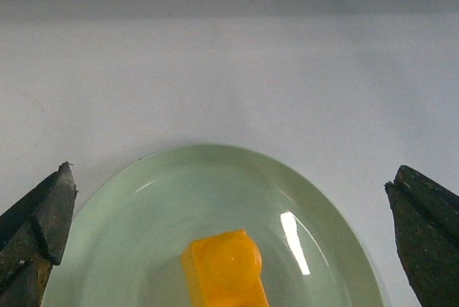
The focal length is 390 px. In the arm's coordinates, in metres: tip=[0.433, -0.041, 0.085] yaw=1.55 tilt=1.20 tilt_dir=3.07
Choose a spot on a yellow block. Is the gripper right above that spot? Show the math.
Yellow block: at (231, 277)
Going straight down, the gripper lands at: (178, 295)
Offset right in the picture ≈ 0.020 m
Offset up in the picture ≈ -0.002 m
Picture right, in the arm's axes = (cos(yaw), sin(yaw)) = (cos(1.55), sin(1.55)) = (0.021, 1.000)
Picture up, in the arm's axes = (-sin(yaw), cos(yaw)) = (-1.000, 0.021)
Move = offset right × picture right + offset up × picture up = 0.020 × (0.021, 1.000) + (-0.002) × (-1.000, 0.021) = (0.002, 0.020) m
Target = tip + move = (0.433, -0.041) + (0.002, 0.020) = (0.435, -0.021) m
Distance to move = √(0.002² + 0.020²) = 0.02010 m
Lined up (within 0.02 m)? 0.02010 ≥ 0.02, so no
